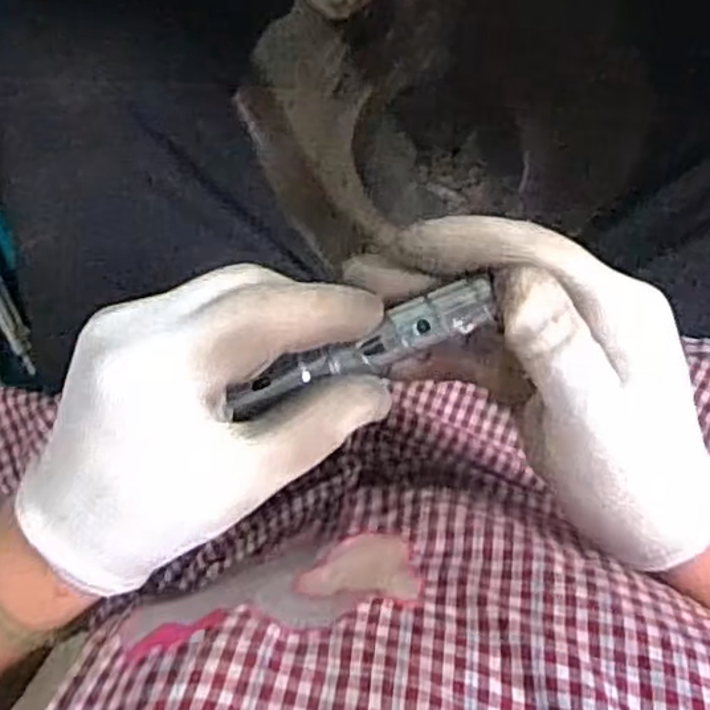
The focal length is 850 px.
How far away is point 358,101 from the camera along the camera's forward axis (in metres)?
0.920

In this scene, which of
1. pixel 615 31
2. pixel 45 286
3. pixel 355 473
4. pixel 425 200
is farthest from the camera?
pixel 425 200

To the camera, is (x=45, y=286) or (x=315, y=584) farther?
(x=45, y=286)

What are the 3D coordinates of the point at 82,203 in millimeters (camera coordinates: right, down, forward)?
(-155, -86, 484)

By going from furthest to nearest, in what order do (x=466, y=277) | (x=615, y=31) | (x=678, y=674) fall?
1. (x=615, y=31)
2. (x=466, y=277)
3. (x=678, y=674)

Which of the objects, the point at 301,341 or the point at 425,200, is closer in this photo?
the point at 301,341

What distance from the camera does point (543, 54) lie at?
859 millimetres

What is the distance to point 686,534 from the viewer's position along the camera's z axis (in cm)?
28.9

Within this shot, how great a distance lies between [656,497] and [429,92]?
0.705m

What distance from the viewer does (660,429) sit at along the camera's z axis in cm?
28.3

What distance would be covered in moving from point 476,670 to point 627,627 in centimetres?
5.0

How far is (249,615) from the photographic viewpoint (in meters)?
0.277

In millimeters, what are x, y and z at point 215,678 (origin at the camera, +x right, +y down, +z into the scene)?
(-42, 97, 256)

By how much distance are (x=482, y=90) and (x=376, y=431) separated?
0.590 metres

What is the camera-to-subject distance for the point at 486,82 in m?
0.889

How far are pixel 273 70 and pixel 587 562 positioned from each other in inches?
28.87

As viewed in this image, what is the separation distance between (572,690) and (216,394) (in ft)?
0.456

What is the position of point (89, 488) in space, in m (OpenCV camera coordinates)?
(-0.084, 0.042, 0.271)

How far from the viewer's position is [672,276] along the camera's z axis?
48.0 centimetres

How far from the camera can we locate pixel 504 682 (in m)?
0.259

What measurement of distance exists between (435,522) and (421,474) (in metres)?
0.090

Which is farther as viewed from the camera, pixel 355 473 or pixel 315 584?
pixel 355 473

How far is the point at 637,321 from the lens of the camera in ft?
0.927
